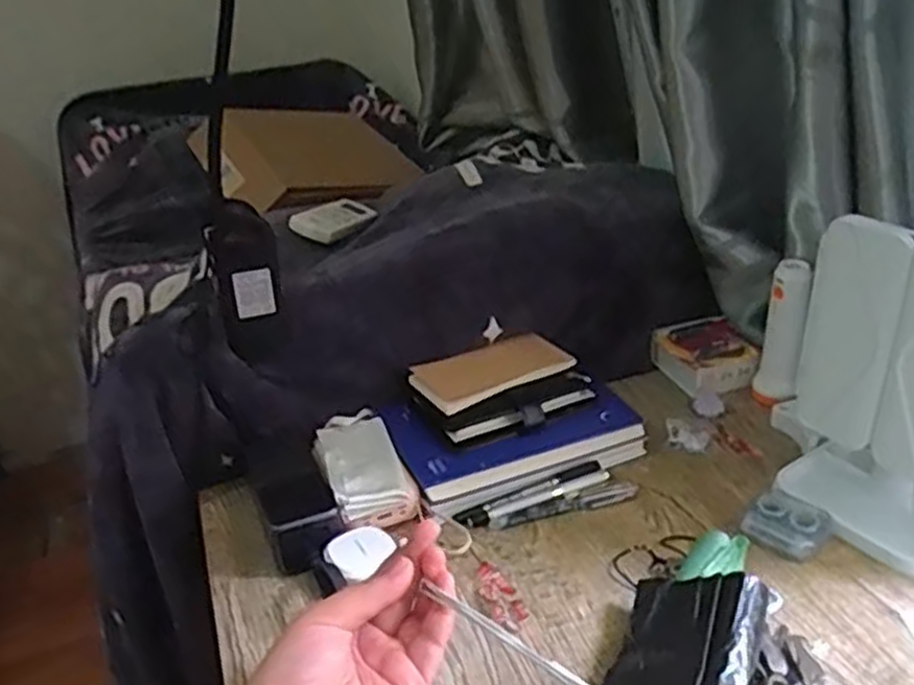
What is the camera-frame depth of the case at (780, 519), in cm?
63.3
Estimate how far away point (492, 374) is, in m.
0.73
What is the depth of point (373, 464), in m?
0.67
